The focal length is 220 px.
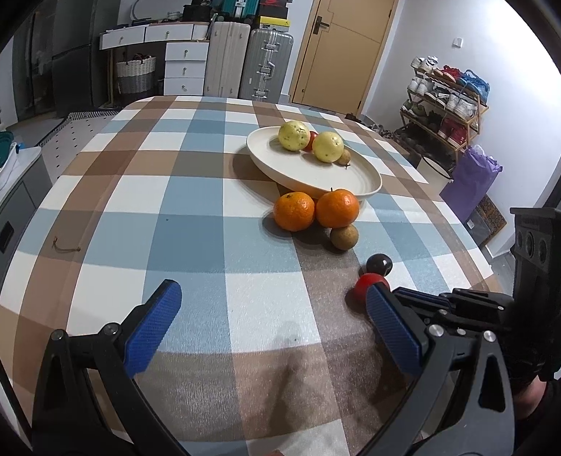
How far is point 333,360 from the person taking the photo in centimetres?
16.2

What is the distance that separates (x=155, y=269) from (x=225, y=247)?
2.92 inches

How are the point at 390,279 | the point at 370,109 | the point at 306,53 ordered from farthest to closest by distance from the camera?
the point at 370,109 → the point at 306,53 → the point at 390,279

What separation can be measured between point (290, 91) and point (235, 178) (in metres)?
2.588

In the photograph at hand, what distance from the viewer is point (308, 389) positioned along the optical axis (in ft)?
0.461

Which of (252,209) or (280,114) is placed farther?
(280,114)

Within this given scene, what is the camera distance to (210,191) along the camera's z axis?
27.0 centimetres

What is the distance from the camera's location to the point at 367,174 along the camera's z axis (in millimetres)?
369

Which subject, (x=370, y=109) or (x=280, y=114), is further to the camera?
(x=370, y=109)

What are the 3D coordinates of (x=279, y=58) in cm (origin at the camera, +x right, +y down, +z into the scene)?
(0.4, -154.4, 159.6)

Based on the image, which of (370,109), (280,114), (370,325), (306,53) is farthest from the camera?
(370,109)

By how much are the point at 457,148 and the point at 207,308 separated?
1876mm

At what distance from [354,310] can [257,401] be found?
4.92 inches

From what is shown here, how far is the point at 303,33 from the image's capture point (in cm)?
177.4

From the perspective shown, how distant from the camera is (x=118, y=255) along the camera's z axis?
17.4 cm

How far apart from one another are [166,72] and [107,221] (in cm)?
212.4

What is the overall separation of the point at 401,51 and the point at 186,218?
304.1 cm

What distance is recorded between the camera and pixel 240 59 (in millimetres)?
1563

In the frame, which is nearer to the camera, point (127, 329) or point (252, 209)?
point (127, 329)

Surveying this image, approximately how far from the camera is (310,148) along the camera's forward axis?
392 millimetres

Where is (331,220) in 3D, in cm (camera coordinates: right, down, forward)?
(5.3, -0.8, 22.5)

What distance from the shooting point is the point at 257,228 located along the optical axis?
247 mm

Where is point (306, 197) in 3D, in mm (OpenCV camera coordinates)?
(29, -33, 240)
